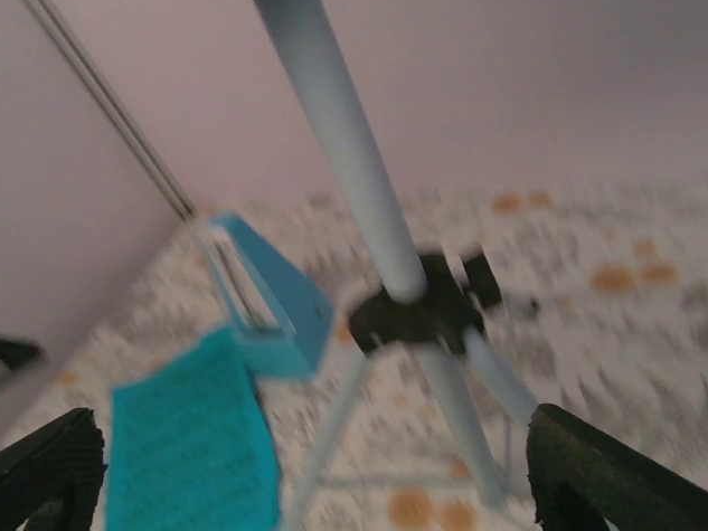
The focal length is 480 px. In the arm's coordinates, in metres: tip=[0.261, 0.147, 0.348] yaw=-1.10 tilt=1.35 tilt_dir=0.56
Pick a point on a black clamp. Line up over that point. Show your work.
Black clamp: at (433, 319)
Going straight down, the gripper lands: below the image
Gap right in the image ≈ 0.023 m
Gap up in the image ≈ 0.093 m
Image right, in the arm's axes = (cos(yaw), sin(yaw)) = (cos(-1.10), sin(-1.10)) = (0.454, -0.891)
Image up, in the arm's axes = (-sin(yaw), cos(yaw)) = (0.891, 0.454)
Move = gap right × image right + gap up × image up = 0.023 × (0.454, -0.891) + 0.093 × (0.891, 0.454) = (0.093, 0.022) m
Goal = tip + move = (0.261, 0.147) + (0.093, 0.022) = (0.354, 0.169) m
Distance to move = √(0.093² + 0.022²) = 0.096 m
Lined up before the move (within 0.02 m)? 0.096 ≥ 0.02, so no
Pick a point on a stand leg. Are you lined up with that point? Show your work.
Stand leg: at (472, 453)
Going straight down, the gripper lands: below the image
Gap right in the image ≈ 0.016 m
Gap up in the image ≈ 0.109 m
Image right, in the arm's axes = (cos(yaw), sin(yaw)) = (cos(-1.10), sin(-1.10)) = (0.454, -0.891)
Image up, in the arm's axes = (-sin(yaw), cos(yaw)) = (0.891, 0.454)
Move = gap right × image right + gap up × image up = 0.016 × (0.454, -0.891) + 0.109 × (0.891, 0.454) = (0.104, 0.035) m
Goal = tip + move = (0.261, 0.147) + (0.104, 0.035) = (0.365, 0.182) m
Distance to move = √(0.104² + 0.035²) = 0.110 m
Lined up (within 0.02 m)? 0.110 ≥ 0.02, so no
